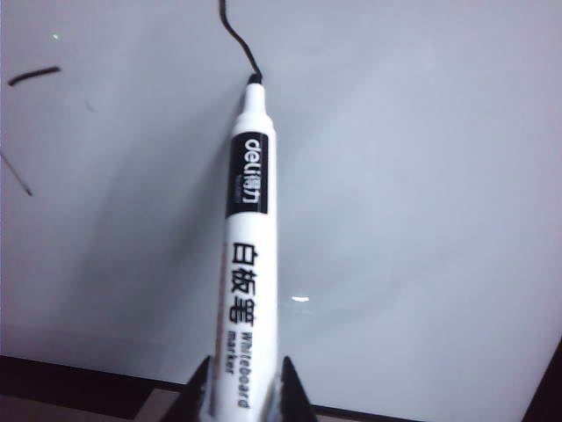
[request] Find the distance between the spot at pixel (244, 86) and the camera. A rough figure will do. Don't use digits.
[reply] fifteen centimetres
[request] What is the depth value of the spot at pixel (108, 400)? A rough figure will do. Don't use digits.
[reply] thirty-eight centimetres
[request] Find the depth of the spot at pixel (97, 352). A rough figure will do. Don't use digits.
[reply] thirty-six centimetres
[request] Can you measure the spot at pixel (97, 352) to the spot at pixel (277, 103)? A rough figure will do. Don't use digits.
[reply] thirty-two centimetres
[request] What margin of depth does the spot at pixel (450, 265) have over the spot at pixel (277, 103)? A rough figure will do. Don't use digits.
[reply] four centimetres
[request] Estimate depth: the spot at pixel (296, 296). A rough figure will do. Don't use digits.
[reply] twenty-three centimetres
